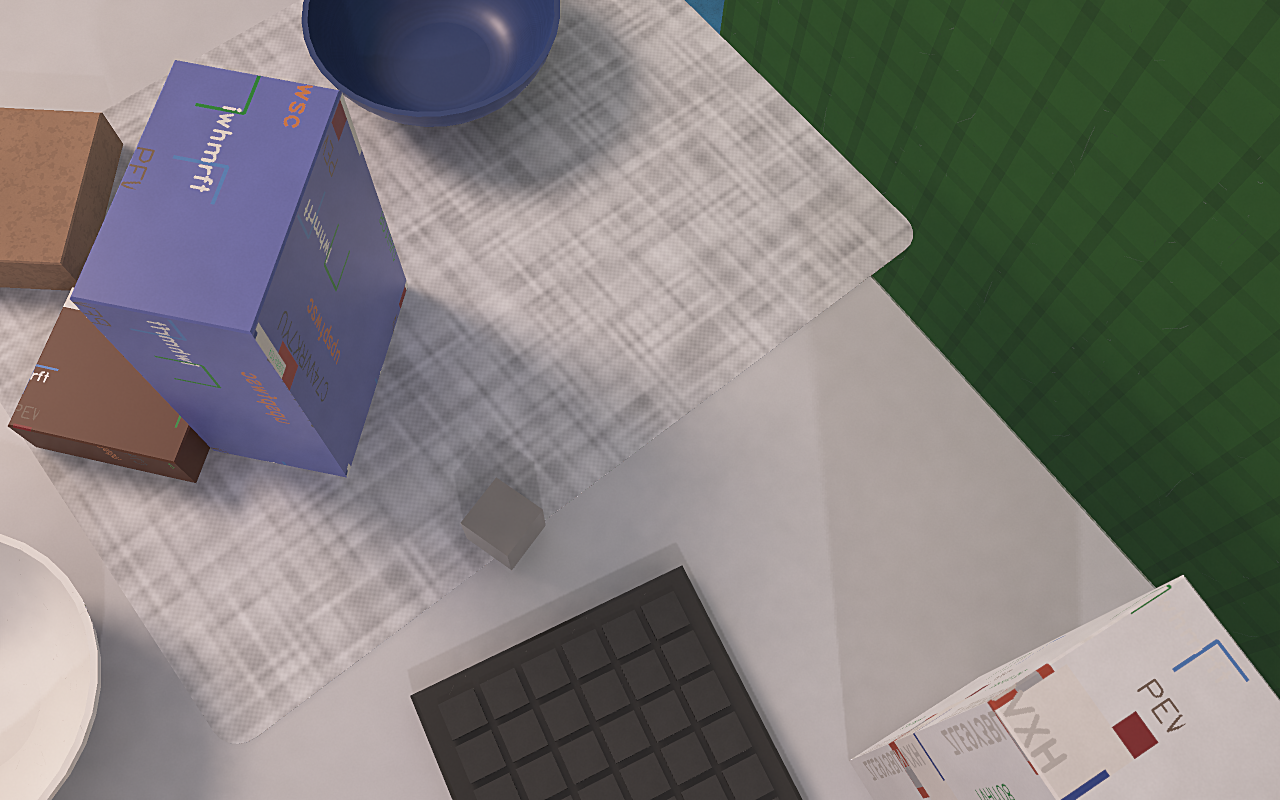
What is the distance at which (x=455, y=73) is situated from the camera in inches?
24.19

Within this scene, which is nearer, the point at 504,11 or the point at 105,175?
the point at 105,175

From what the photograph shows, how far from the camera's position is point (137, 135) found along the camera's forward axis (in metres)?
0.599

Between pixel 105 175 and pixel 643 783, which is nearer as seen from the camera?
pixel 643 783

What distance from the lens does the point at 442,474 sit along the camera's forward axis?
533mm

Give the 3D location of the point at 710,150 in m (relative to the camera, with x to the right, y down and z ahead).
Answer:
(0.038, -0.133, 0.605)

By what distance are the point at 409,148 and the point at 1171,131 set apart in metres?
0.506

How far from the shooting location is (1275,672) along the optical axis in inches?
39.79

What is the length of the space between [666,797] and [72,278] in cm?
37.1

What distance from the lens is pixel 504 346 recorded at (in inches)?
21.99

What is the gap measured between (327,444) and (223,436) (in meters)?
0.054

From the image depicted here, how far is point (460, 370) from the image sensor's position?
1.814 ft

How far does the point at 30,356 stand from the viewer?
1.803ft

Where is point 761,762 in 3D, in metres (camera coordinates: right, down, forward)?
(0.051, 0.151, 0.475)

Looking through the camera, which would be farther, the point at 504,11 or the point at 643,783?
the point at 504,11

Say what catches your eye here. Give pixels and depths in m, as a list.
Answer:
- bowl (430, 54): 0.619 m
- cube (503, 523): 0.498 m

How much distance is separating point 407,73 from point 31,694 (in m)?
0.354

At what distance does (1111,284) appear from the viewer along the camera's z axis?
900 millimetres
